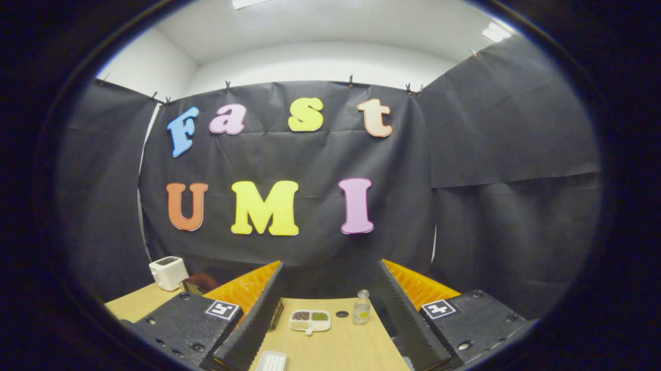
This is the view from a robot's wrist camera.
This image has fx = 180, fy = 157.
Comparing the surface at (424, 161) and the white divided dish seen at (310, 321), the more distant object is the surface at (424, 161).
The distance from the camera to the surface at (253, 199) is 894 millimeters.
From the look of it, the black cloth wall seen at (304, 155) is 949 millimeters from the camera.
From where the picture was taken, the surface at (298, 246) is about 857 millimeters away.
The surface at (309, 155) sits 951 millimeters from the camera.
